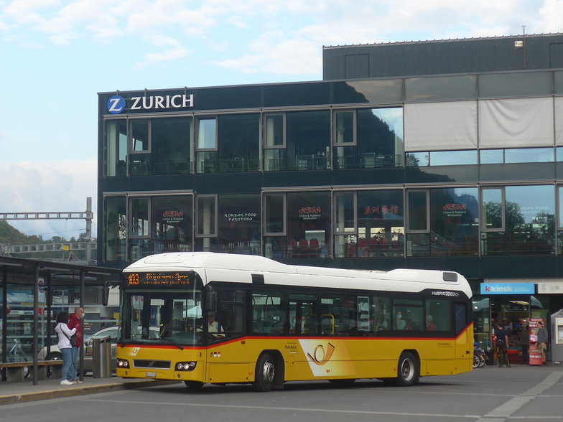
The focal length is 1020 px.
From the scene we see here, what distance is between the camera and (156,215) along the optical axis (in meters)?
43.1

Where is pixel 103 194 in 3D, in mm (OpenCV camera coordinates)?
(-7626, -695, 43464)

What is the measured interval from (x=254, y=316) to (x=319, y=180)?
19917 millimetres

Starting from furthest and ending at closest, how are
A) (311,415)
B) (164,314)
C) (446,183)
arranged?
1. (446,183)
2. (164,314)
3. (311,415)

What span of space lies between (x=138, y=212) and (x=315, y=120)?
27.7 feet

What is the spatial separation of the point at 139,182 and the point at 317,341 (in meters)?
21.1

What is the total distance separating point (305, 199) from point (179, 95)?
279 inches

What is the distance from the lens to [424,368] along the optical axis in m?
27.1

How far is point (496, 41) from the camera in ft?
173

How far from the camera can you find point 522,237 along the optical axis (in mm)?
40206

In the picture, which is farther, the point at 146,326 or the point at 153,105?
the point at 153,105

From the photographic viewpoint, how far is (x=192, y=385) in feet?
77.7

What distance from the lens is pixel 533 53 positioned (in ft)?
171

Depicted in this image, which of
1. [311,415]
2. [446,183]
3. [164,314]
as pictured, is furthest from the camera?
[446,183]

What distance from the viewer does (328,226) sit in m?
41.7

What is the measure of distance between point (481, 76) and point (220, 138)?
10.9 m

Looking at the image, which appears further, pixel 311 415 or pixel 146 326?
pixel 146 326

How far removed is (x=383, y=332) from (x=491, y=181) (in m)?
16.2

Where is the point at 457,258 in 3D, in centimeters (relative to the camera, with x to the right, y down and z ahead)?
(692, 186, 4047)

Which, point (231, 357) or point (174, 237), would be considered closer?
point (231, 357)

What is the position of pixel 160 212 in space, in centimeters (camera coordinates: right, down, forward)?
(-514, 8, 4308)

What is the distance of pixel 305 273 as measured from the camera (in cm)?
2409

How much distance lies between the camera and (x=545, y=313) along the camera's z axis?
41.1m
